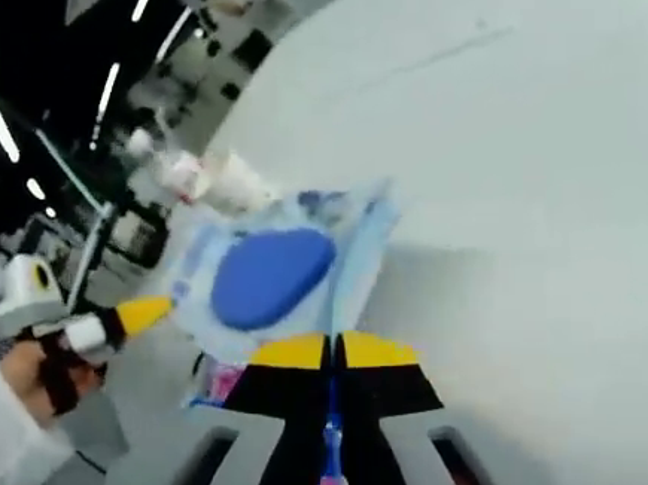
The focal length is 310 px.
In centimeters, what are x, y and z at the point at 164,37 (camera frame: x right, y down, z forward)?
(-224.0, -272.2, 324.9)

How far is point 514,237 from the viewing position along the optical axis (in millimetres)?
157

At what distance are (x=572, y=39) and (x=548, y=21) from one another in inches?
1.70

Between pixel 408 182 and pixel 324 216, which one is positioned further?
pixel 408 182

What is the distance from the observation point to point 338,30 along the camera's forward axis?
1.773 ft

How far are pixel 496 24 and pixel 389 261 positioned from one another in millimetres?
266

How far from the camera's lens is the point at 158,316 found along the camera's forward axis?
0.755 ft

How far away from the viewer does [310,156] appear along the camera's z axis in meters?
0.360

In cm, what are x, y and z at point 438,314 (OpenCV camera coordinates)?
(6.6, 4.4, 17.2)

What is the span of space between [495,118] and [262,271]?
0.196 meters

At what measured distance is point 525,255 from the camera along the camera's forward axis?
0.148 m

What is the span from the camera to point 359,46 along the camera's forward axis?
0.427m

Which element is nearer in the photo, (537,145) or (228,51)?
(537,145)

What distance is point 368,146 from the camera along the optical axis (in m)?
0.291

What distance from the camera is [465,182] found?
0.643 ft

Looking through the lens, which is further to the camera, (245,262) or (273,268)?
(245,262)

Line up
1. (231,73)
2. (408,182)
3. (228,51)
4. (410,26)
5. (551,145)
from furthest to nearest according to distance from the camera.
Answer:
(231,73) > (228,51) > (410,26) > (408,182) > (551,145)

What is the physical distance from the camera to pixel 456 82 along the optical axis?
0.241 m

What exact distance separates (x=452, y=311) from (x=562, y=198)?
91 mm

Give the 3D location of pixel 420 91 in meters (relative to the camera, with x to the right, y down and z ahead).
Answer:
(0.096, -0.145, 0.271)

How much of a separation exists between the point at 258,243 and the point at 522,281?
16.2cm

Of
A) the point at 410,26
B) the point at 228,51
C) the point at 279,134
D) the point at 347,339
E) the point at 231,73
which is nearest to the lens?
the point at 347,339

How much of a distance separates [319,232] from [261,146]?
0.361 metres
